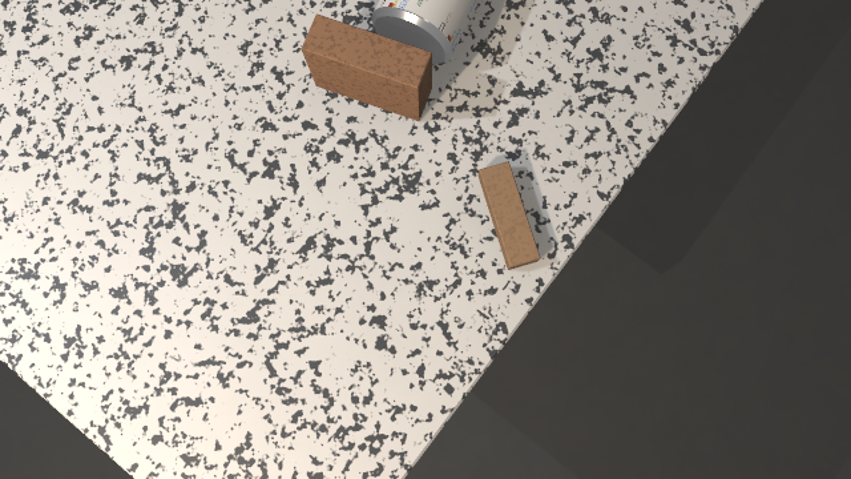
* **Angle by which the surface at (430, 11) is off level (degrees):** 20
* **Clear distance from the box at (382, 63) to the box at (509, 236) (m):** 0.062
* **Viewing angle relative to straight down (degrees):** 11
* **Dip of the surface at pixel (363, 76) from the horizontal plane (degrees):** 89
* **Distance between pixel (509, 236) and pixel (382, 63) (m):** 0.152
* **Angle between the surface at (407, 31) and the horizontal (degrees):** 90
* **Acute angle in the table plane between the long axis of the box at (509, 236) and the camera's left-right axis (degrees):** 74
